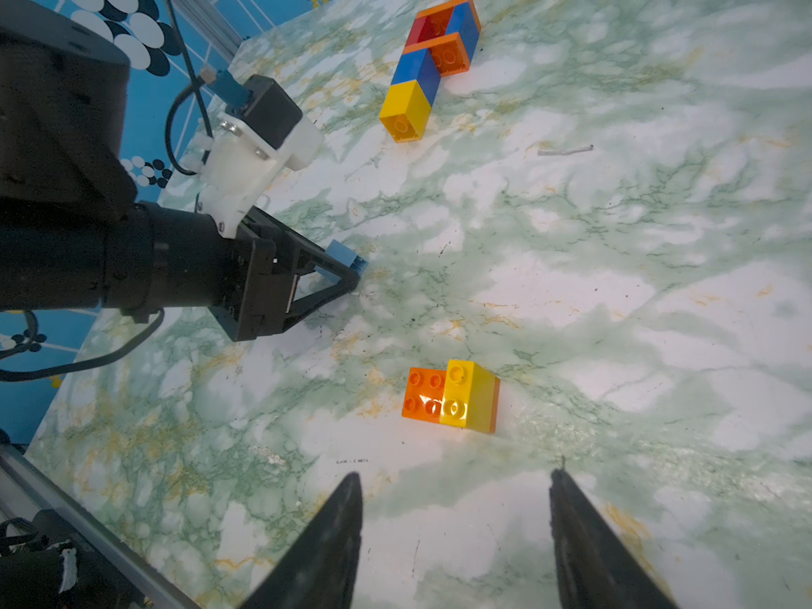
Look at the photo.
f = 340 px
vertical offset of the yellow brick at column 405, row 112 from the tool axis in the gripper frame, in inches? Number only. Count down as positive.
-3.6
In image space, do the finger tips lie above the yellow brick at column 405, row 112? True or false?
False
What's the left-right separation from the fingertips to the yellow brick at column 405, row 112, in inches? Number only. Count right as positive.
-1.8
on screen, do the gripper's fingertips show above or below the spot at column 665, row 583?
Above
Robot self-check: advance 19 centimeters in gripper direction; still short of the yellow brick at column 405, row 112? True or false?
True
